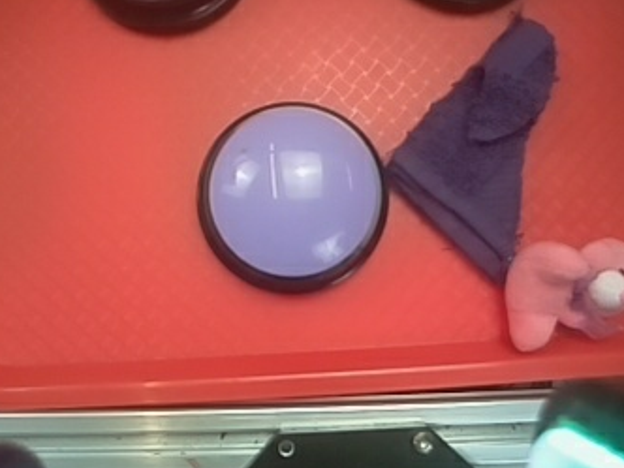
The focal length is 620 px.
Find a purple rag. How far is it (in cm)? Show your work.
Pixel: (457, 166)
Edges: (414, 128), (525, 154)
Span in the image = √((525 − 414)² + (154 − 128)²) = 114 px
Actual span ≈ 5.2 cm
Distance = focal length × actual span ÷ span in the image = 620 × 5.2 ÷ 114 = 28.3 cm
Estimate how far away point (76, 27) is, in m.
0.300
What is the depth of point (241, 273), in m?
0.284
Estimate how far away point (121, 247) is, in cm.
29.5
